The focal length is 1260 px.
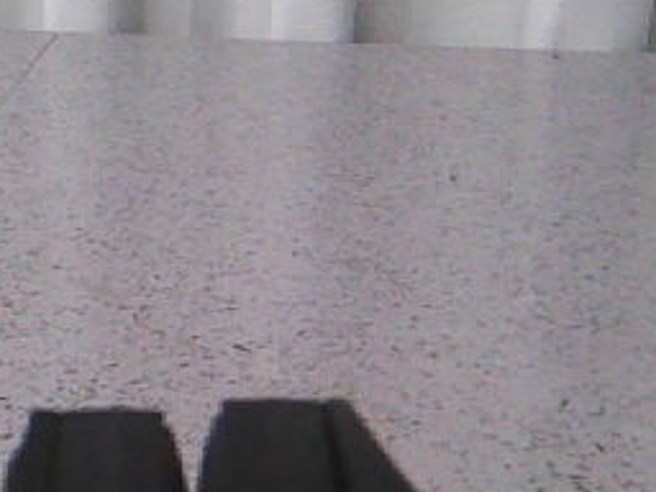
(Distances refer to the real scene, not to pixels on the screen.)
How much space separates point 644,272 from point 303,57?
28.7 cm

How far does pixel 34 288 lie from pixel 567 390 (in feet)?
0.54

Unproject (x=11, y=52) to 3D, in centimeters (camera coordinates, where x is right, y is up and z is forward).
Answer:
(-16.8, 10.3, 65.3)

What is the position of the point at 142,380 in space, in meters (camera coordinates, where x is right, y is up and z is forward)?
(-0.051, -0.037, 0.349)

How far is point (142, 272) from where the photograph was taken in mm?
413

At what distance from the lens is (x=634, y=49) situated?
28.40 inches

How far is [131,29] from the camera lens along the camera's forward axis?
2.339ft

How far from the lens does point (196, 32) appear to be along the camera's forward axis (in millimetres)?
716

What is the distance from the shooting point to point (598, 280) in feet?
1.42

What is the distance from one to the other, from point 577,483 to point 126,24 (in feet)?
1.52

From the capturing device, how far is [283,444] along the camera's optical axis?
101mm

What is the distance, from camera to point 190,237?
0.44 m

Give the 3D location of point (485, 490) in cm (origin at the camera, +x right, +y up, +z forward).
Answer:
(3.7, -5.8, 31.5)

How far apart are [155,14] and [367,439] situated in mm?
640

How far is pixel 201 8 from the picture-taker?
71.4 cm

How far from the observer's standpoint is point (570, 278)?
431mm

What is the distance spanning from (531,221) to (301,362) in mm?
145
